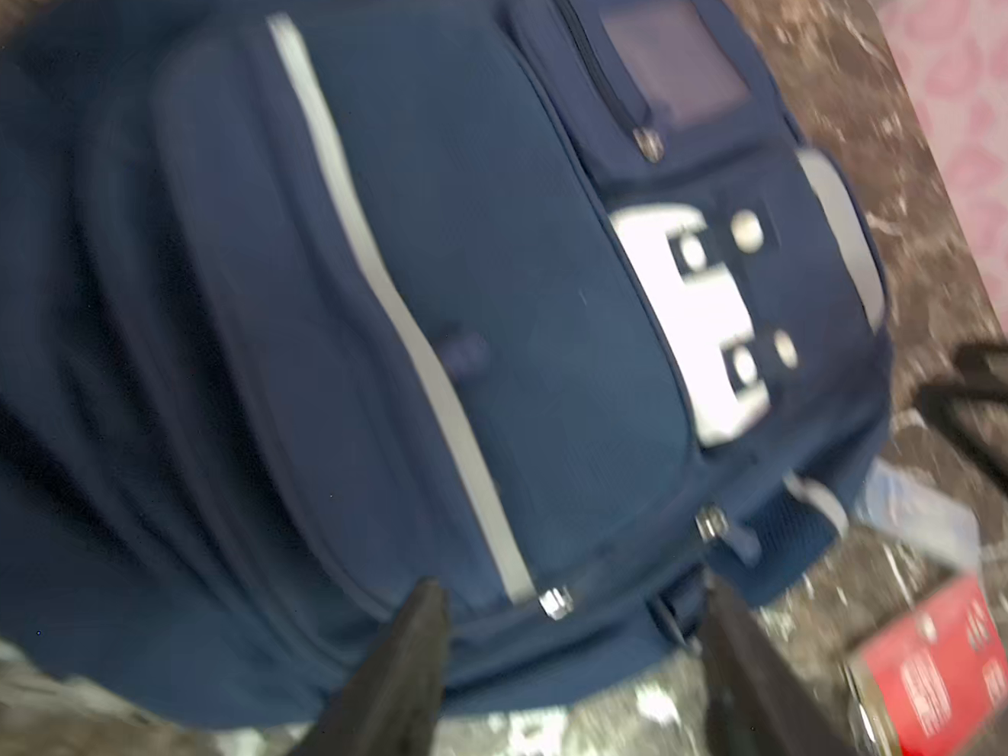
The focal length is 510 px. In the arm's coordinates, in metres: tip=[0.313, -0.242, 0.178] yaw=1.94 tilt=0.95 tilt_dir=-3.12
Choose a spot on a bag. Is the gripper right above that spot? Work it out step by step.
Bag: at (370, 269)
Spot straight below the gripper: (437, 581)
Error right in the image ≈ -0.037 m
Error up in the image ≈ 0.101 m
Image right, in the arm's axes = (cos(yaw), sin(yaw)) = (cos(1.94), sin(1.94)) = (-0.361, 0.933)
Image up, in the arm's axes = (-sin(yaw), cos(yaw)) = (-0.933, -0.361)
Move = error right * image right + error up * image up = -0.037 * (-0.361, 0.933) + 0.101 * (-0.933, -0.361) = (-0.081, -0.071) m
Goal = tip + move = (0.313, -0.242) + (-0.081, -0.071) = (0.232, -0.313) m
Distance to move = sqrt((-0.081)^2 + (-0.071)^2) = 0.108 m
Lined up (within 0.02 m)? 0.108 >= 0.02, so no
